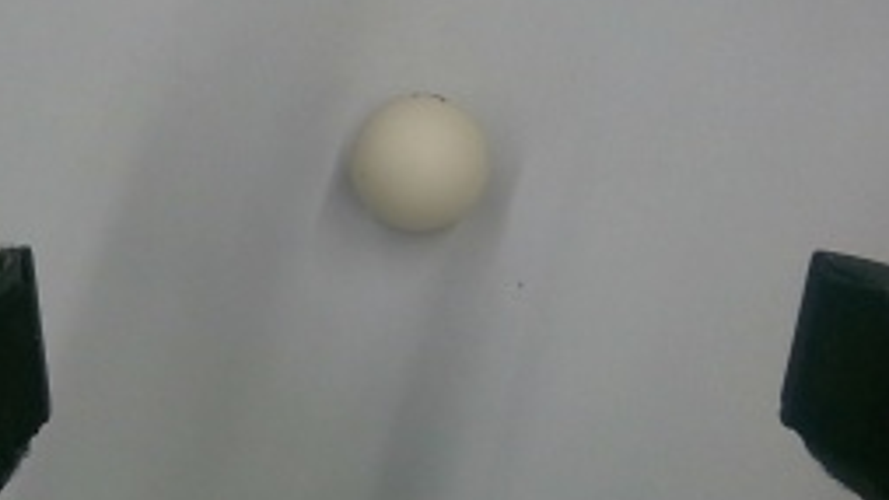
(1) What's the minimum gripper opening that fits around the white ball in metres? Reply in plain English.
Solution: Edge to edge, the white ball spans 0.038 m.
